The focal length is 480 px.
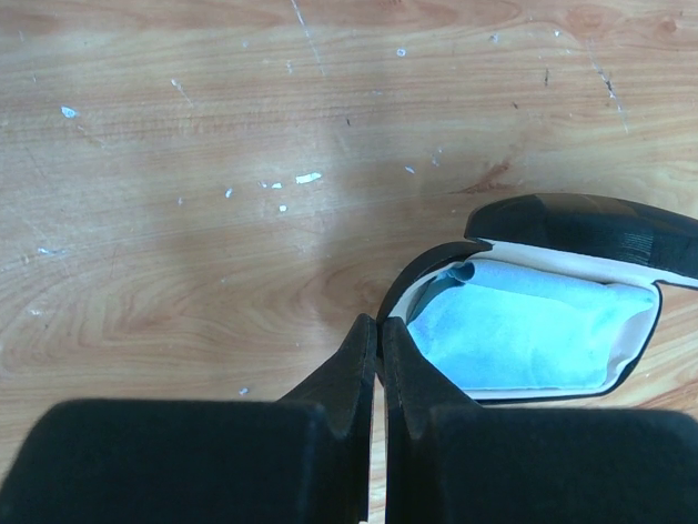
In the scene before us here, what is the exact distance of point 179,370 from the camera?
0.540ft

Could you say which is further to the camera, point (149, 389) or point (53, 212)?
point (149, 389)

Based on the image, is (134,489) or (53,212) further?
(53,212)

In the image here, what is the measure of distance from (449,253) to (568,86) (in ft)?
0.332

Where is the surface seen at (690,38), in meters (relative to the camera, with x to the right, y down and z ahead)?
(0.157, -0.103, 0.207)

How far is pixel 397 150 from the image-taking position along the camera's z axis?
0.172m

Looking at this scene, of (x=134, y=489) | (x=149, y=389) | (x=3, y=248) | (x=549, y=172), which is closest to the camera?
(x=134, y=489)

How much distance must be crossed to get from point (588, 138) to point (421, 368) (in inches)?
6.08

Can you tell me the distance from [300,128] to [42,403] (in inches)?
4.63

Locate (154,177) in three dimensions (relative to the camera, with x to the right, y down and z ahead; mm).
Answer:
(-58, -26, 149)

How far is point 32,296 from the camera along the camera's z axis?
5.73 inches

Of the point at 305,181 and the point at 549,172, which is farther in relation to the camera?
the point at 549,172

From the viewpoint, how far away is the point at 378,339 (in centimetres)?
12.4

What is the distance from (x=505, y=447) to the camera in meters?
0.031

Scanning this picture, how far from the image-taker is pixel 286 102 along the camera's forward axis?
0.514 ft

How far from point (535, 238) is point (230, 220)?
0.314 feet

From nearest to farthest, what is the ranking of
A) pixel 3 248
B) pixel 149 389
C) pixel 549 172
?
pixel 3 248, pixel 149 389, pixel 549 172

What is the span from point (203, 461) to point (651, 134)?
245 mm

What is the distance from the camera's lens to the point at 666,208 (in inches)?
8.88

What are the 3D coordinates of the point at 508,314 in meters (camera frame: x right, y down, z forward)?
(0.056, 0.018, 0.163)

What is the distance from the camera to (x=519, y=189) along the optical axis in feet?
0.637

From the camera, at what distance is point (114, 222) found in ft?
0.486

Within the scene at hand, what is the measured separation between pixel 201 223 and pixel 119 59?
0.168ft
